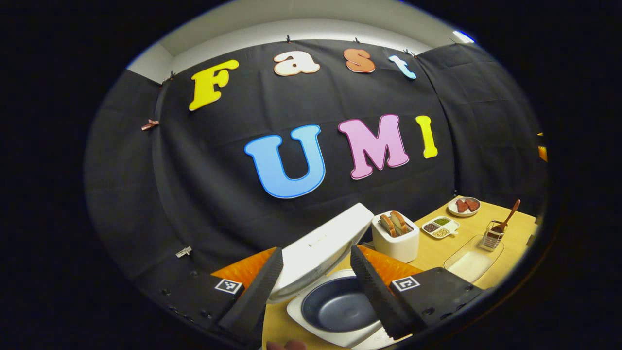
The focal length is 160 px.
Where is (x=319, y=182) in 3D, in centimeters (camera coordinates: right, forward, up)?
(3.3, 65.1, -2.5)

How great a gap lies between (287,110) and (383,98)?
20.18 inches

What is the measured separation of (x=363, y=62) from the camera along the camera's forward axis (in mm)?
650

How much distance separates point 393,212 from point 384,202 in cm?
22.2

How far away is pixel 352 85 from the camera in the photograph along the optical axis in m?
0.654

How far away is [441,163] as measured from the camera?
28.18 inches

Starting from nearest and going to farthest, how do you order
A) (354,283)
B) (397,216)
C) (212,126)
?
(354,283)
(397,216)
(212,126)

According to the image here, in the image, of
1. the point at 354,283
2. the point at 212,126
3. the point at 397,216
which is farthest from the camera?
the point at 212,126

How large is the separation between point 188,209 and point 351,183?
0.782 meters

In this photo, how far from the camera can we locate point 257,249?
0.623 metres

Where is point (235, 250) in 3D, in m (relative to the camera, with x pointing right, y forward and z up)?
(-0.368, 0.611, -0.402)

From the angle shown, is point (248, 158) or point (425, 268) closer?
point (425, 268)

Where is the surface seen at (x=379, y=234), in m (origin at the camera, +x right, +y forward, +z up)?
(0.240, 0.477, -0.228)

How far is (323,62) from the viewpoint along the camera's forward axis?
629mm

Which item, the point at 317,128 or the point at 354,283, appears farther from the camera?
the point at 317,128

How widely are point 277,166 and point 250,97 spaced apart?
392 mm

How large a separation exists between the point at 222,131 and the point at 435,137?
1165mm

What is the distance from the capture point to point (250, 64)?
576mm

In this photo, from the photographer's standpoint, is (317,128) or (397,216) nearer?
(397,216)

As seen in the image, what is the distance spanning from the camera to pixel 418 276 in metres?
0.062

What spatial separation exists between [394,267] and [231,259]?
31.34 inches

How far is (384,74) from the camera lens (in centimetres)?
66.6

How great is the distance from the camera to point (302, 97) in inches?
24.80
